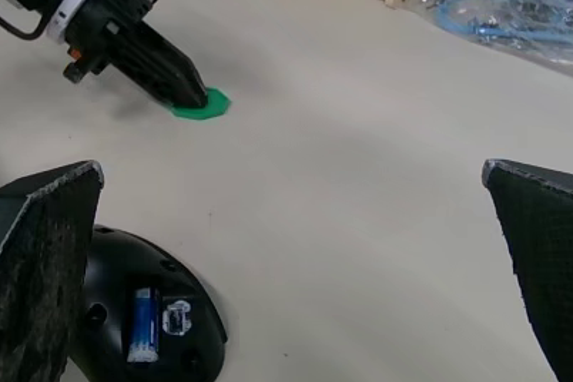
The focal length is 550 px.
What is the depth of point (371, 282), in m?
0.271
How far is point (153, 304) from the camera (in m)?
0.228
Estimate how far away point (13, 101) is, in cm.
41.0
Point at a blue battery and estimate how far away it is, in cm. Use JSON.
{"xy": [147, 321], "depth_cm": 22.2}
